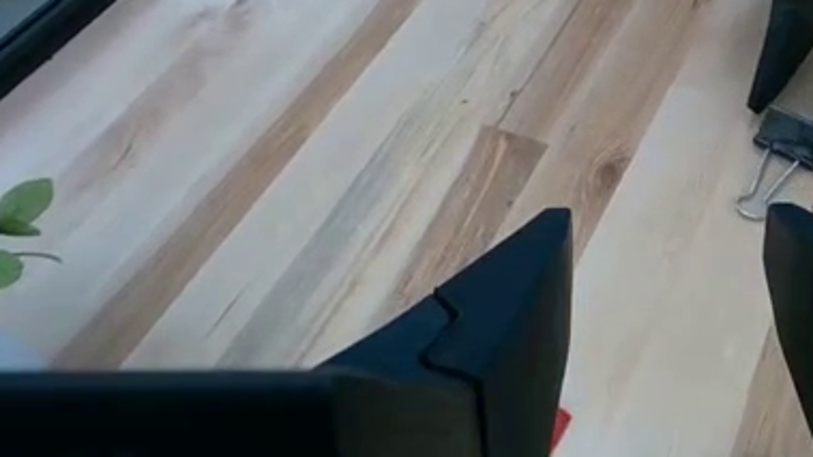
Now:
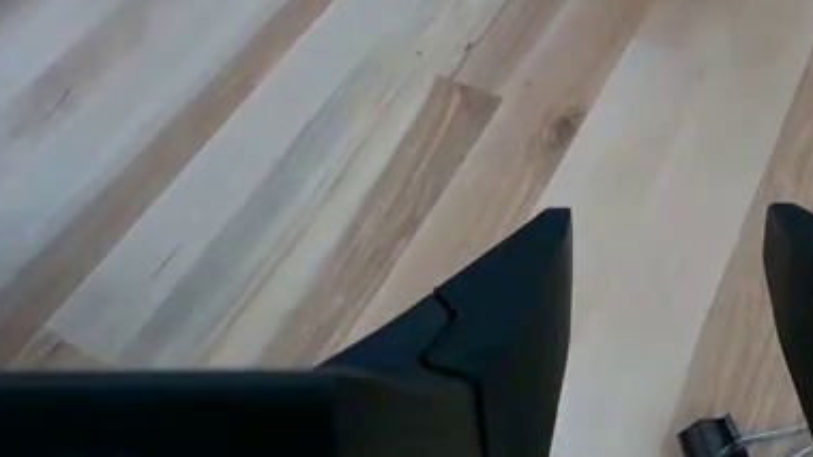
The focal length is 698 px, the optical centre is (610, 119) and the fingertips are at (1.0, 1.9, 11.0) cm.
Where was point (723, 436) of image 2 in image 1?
out of view
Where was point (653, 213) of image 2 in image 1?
[700, 257]
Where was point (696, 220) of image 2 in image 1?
[743, 263]
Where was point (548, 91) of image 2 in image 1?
[591, 136]
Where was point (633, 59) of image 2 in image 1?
[674, 103]
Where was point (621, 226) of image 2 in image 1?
[669, 272]
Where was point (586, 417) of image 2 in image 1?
out of view
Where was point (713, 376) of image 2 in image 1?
[768, 422]
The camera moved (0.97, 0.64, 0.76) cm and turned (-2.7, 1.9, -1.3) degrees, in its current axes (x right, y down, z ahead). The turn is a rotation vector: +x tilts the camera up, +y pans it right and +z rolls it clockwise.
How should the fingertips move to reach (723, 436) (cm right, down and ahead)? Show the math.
Same point in image 1: out of view, so can't triangulate
Depth ≈ 24.6 cm
Right of the camera = (x − centre x) × depth / focal length = (723 − 610) × 24.6 / 698 = 4.0 cm
Down from the camera = (y − centre y) × depth / focal length = (436 − 119) × 24.6 / 698 = 11.2 cm
From the fingertips = (right, down, depth) − fingertips = (4.0, 11.2, 24.6) − (1.0, 1.9, 11.0) = (3.0, 9.3, 13.6) cm
Is that point where the fingertips would close? no
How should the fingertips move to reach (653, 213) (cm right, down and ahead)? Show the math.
Same point in image 1: (700, 257)
Lens distortion: small
With the camera's turn undone = (700, 257) rotated by (2.7, -1.9, 1.3) degrees = (673, 224)
Disparity in x = 673 − 653 = 20 px
Pixels from centre = 673 − 610 = 63 px
Depth = (focal length × move right − pixels from centre × move ahead) / disparity = (698 × 0.97 − 63 × 0.76) / 20 = (677.06 − 47.88) / 20 = 629.18 / 20 = 31.5 cm
Right of the camera = (x − centre x) × depth / focal length = (653 − 610) × 31.5 / 698 = 1.9 cm
Down from the camera = (y − centre y) × depth / focal length = (213 − 119) × 31.5 / 698 = 4.2 cm
From the fingertips = (right, down, depth) − fingertips = (1.9, 4.2, 31.5) − (1.0, 1.9, 11.0) = (0.9, 2.3, 20.5) cm
Is that point where the fingertips would close? no
